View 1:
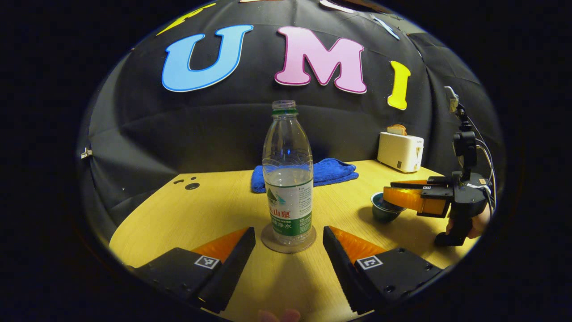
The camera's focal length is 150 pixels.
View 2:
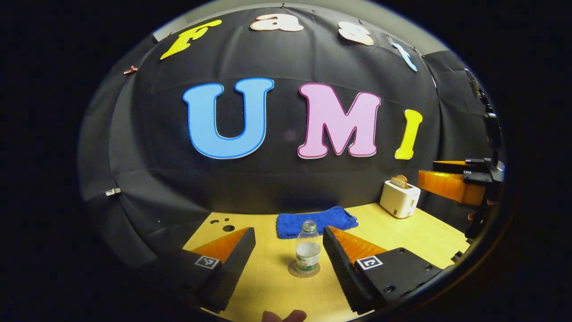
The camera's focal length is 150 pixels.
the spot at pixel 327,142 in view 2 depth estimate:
512 millimeters
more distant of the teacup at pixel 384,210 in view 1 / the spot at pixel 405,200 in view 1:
the teacup at pixel 384,210 in view 1
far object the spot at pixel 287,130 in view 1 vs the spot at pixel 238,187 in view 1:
the spot at pixel 238,187 in view 1
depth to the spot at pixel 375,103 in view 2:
476 millimeters
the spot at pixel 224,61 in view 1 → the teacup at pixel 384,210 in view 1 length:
580 millimeters
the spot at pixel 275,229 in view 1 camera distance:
190 millimeters
